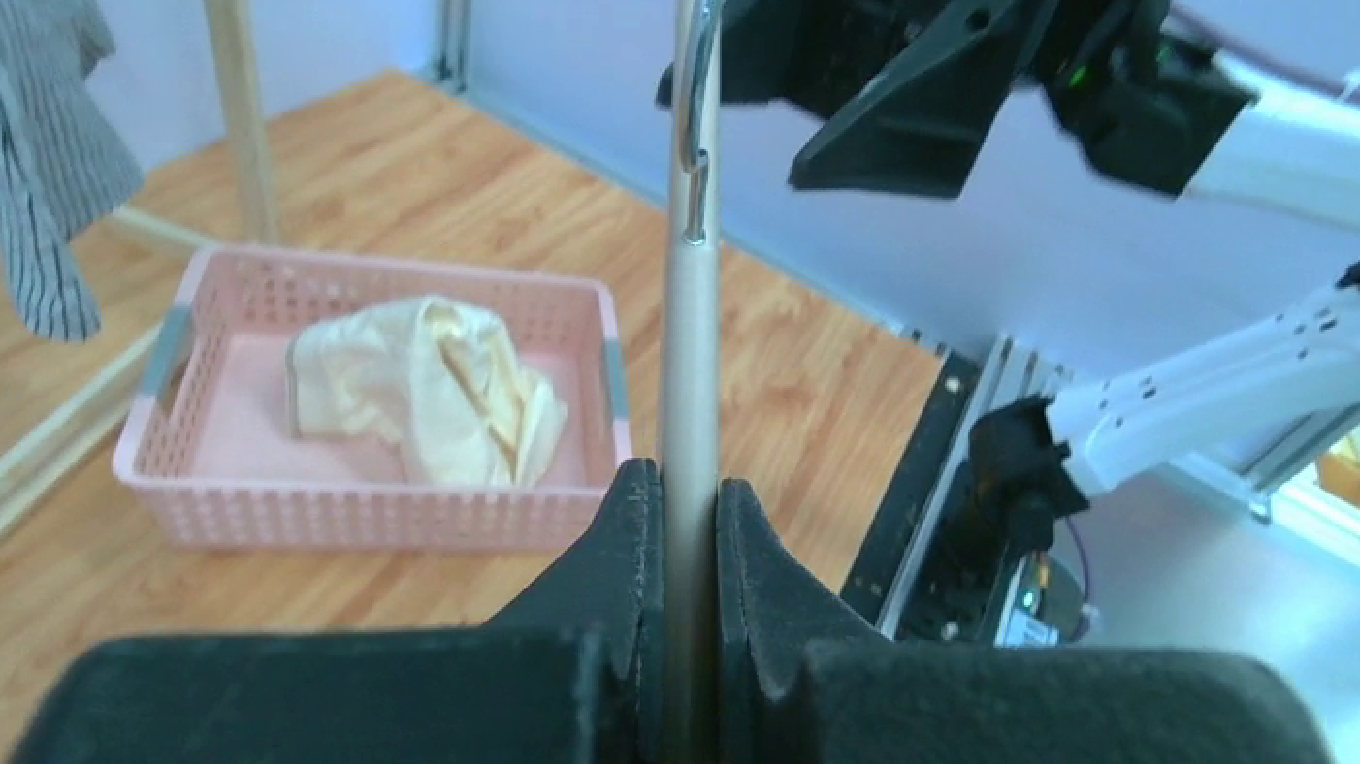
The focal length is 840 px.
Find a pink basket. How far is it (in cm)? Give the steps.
Position in the image: (241, 487)
Edge pixels: (138, 395), (624, 404)
Size in the image = sqrt((624 - 138)**2 + (404 - 395)**2) = 486 px
Real size ~ 29.5 cm
Depth = focal length * real size / size in the image = 840 * 29.5 / 486 = 51.0 cm
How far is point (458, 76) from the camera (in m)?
1.031
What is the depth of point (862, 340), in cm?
84.4
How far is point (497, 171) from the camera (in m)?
0.875
